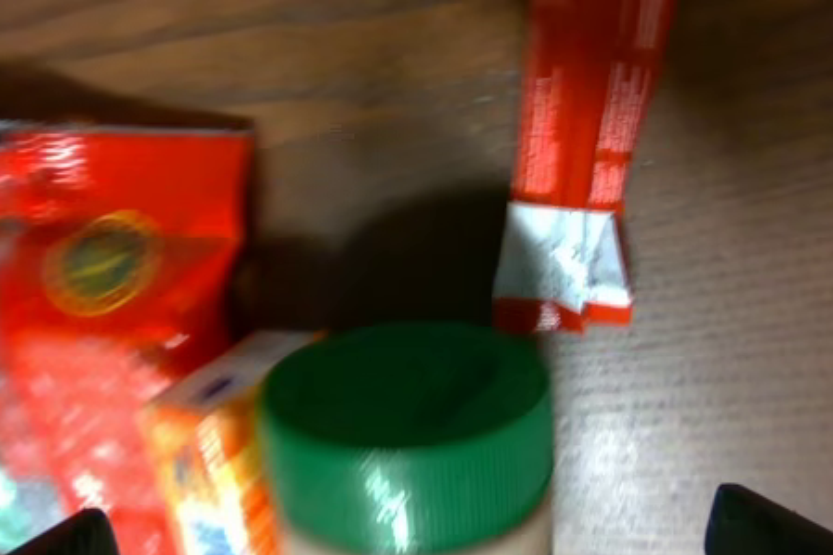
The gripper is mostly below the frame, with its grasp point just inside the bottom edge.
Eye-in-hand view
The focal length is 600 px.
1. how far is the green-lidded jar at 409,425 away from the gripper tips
Right now, the green-lidded jar is 2.7 cm from the gripper tips.
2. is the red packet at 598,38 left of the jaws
No.
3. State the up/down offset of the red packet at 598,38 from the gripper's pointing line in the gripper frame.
The gripper's vertical error to the red packet at 598,38, expressed in its own frame, is 7.5 cm up.
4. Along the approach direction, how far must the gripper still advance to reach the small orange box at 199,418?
The forward distance from the fingertips along the gripper's pointing direction to the small orange box is 4.2 cm.
